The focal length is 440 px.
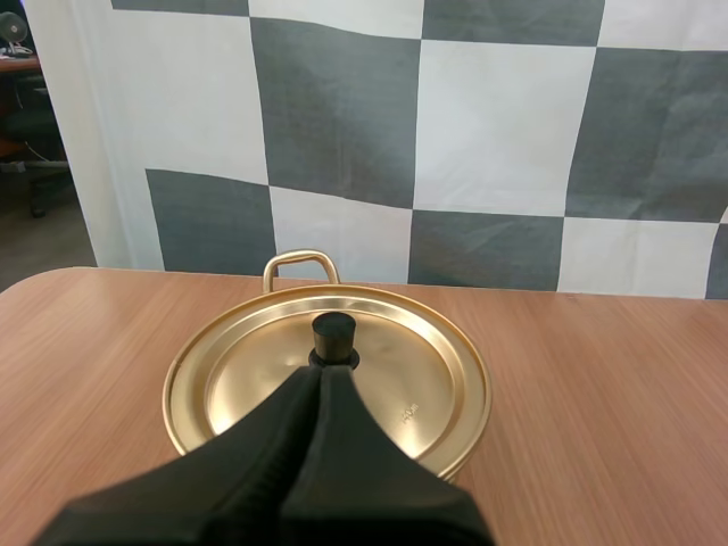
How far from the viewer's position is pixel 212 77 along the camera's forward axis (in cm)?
43.8

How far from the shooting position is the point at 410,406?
0.745ft

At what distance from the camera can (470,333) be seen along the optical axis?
392 mm

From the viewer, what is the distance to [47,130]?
229.5 cm

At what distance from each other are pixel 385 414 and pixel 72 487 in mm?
188

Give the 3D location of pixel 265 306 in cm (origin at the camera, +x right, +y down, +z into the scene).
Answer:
(-7.0, 2.3, 29.1)

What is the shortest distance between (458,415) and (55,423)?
26.5cm

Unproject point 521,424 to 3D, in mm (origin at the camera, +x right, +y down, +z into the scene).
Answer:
(103, 105, 303)

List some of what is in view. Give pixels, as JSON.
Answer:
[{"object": "lid knob", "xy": [332, 336]}]

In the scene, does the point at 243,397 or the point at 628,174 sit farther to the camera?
the point at 628,174

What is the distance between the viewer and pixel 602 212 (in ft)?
1.470

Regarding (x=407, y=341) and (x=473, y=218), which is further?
(x=473, y=218)

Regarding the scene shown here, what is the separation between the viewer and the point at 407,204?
0.452 meters

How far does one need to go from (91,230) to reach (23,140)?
7.843 ft

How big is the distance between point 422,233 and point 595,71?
219 millimetres

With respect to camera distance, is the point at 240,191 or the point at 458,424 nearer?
the point at 458,424

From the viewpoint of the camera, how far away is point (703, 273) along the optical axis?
0.462m

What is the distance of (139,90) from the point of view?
46.4cm
